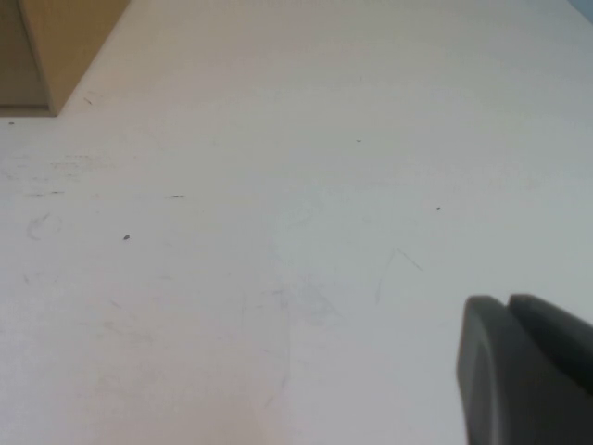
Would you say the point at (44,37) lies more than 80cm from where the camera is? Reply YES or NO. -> NO
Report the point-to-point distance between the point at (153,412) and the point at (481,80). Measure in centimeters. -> 39.5cm
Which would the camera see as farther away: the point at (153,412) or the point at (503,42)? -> the point at (503,42)
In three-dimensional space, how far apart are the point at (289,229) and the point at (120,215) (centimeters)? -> 10.7cm
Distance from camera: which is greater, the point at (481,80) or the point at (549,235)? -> the point at (481,80)
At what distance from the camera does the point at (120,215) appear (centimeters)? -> 35.3cm
